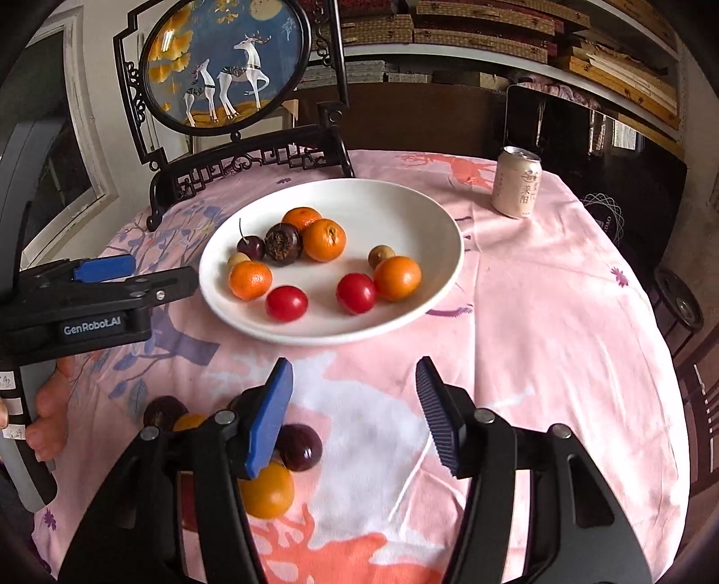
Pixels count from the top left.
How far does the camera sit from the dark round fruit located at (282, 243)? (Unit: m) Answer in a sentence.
The dark round fruit located at (282, 243) lies at roughly 0.250 m from the camera.
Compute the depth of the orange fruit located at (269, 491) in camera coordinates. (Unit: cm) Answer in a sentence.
Measured from the camera, the orange fruit located at (269, 491) is 11.2 cm away.
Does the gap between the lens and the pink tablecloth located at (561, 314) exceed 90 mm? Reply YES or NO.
YES.
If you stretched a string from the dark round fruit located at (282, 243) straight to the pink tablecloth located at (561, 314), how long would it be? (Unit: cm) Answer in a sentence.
The direct distance between the dark round fruit located at (282, 243) and the pink tablecloth located at (561, 314) works out to 27.0 cm.
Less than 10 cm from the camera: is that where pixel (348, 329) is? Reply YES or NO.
NO.
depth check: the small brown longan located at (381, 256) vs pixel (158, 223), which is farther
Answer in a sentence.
Between the small brown longan located at (381, 256) and pixel (158, 223), the object deeper in the scene is pixel (158, 223).
